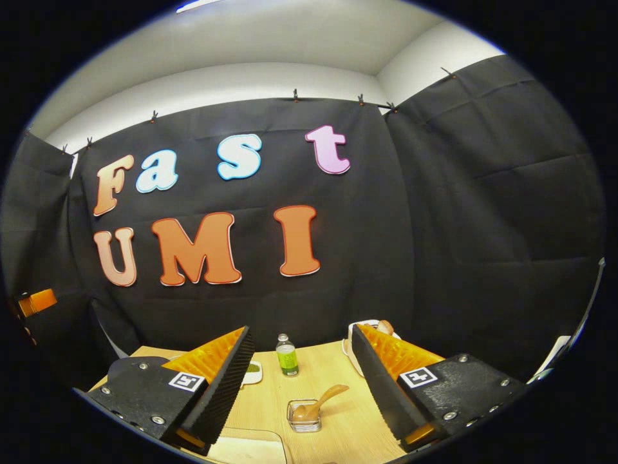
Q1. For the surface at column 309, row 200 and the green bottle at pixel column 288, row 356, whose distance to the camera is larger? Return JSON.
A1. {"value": "surface at column 309, row 200"}

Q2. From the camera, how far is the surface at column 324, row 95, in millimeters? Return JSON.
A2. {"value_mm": 893}

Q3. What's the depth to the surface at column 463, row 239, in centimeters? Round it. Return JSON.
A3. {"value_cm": 65}

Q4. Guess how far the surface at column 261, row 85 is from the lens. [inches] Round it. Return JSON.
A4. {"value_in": 33}

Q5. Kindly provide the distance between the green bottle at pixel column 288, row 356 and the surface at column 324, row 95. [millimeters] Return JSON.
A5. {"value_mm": 1351}

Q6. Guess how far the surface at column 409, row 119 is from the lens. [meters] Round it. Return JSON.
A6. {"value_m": 0.83}

